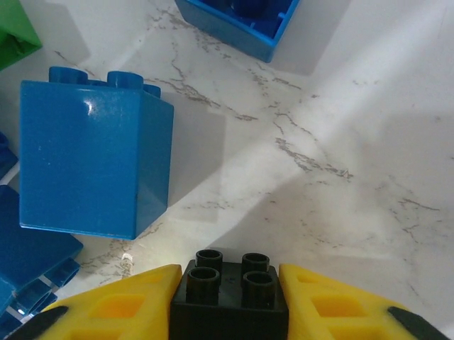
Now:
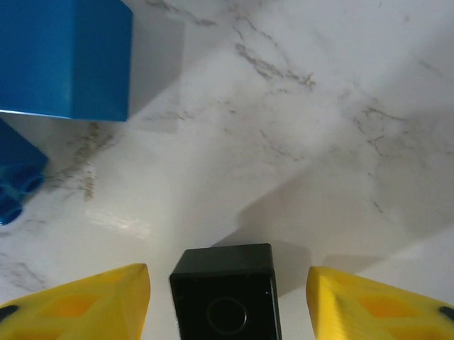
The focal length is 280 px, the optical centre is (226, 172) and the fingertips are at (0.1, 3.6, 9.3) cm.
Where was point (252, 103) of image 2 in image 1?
[292, 194]
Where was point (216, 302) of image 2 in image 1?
out of view
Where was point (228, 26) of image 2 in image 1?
[269, 121]
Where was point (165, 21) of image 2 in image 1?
[206, 115]
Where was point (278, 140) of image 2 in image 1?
[317, 228]
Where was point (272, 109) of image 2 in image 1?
[312, 199]
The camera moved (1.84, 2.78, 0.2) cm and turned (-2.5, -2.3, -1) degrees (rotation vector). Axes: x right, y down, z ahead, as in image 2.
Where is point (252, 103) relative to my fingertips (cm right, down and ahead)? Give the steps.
Same point in image 1: (292, 194)
Lens distortion: small
Without the rotation = (292, 194) rotated by (2.5, 2.3, 1) degrees = (304, 183)
Shift in y = 183 − 103 = 80 px
Pixels from centre = 183 − 172 = 11 px
Depth = (focal length × move down − pixels from centre × move ahead) / shift = (280 × 2.78 − 11 × 0.2) / 80 = (778.4 − 2.2) / 80 = 776.2 / 80 = 9.7 cm
Right of the camera = (x − centre x) × depth / focal length = (252 − 226) × 9.7 / 280 = 0.9 cm
Down from the camera = (y − centre y) × depth / focal length = (103 − 172) × 9.7 / 280 = -2.4 cm
Offset = (right, down, depth) − fingertips = (0.9, -2.4, 9.7) − (0.1, 3.6, 9.3) = (0.8, -6.0, 0.4) cm
Between the fingers? no
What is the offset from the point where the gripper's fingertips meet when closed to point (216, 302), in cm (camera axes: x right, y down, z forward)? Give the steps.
Same point in image 1: out of view, so can't triangulate
Depth by eye ≈ 8.5 cm
Right of the camera = (x − centre x) × depth / focal length = (216 − 226) × 8.5 / 280 = -0.3 cm
Down from the camera = (y − centre y) × depth / focal length = (302 − 172) × 8.5 / 280 = 3.9 cm
Offset = (right, down, depth) − fingertips = (-0.3, 3.9, 8.5) − (0.1, 3.6, 9.3) = (-0.4, 0.3, -0.8) cm
Between the fingers? yes
